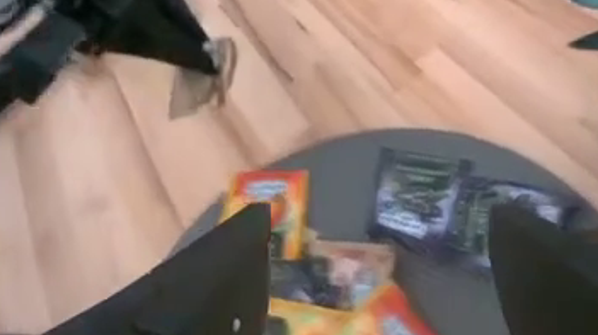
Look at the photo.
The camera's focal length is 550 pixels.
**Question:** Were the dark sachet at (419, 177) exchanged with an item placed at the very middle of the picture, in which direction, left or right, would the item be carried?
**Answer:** right

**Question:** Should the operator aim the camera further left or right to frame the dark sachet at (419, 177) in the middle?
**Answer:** right

